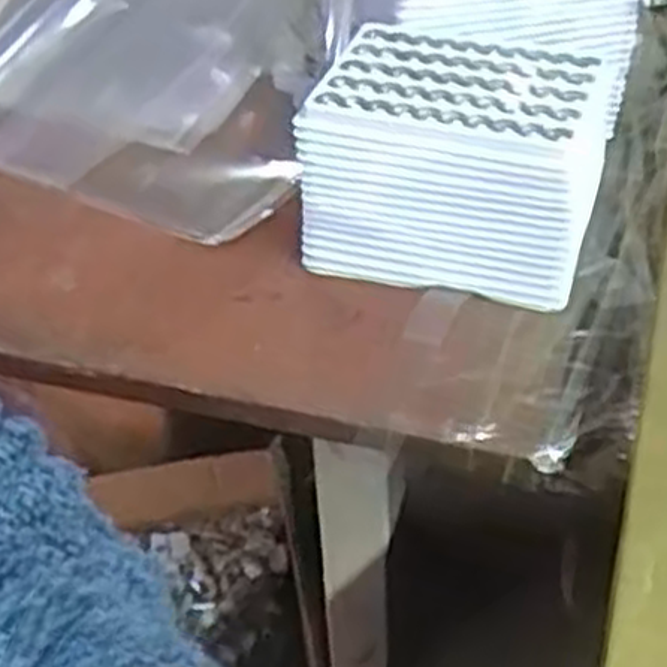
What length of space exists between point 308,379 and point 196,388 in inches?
1.88

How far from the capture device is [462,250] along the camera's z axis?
496 millimetres

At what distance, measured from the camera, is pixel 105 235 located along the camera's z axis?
0.561 metres

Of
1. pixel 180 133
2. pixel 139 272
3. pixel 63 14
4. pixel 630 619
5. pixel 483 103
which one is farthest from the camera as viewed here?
pixel 63 14

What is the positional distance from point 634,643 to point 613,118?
350 millimetres

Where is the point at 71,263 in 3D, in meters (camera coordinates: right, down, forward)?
(-0.126, -0.034, 0.548)

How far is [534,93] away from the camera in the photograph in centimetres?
47.6

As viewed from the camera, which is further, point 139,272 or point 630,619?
point 139,272

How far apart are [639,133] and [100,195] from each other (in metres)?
0.286

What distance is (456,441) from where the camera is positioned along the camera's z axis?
44.5cm

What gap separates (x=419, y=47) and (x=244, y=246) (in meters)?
0.126

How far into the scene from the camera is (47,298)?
0.533m

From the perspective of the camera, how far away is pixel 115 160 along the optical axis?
615 millimetres

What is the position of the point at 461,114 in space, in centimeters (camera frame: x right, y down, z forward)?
(5.5, -9.5, 47.2)

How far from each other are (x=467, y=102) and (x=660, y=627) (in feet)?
0.802

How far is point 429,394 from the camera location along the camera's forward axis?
0.464 metres

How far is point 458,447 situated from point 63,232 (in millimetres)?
241

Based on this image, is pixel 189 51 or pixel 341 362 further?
pixel 189 51

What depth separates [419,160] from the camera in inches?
18.77

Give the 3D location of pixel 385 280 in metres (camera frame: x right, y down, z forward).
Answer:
(0.025, -0.025, 0.520)

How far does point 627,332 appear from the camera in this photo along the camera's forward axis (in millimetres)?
472

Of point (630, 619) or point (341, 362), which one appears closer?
point (630, 619)

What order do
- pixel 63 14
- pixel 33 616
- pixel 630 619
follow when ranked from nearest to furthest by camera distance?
pixel 33 616
pixel 630 619
pixel 63 14
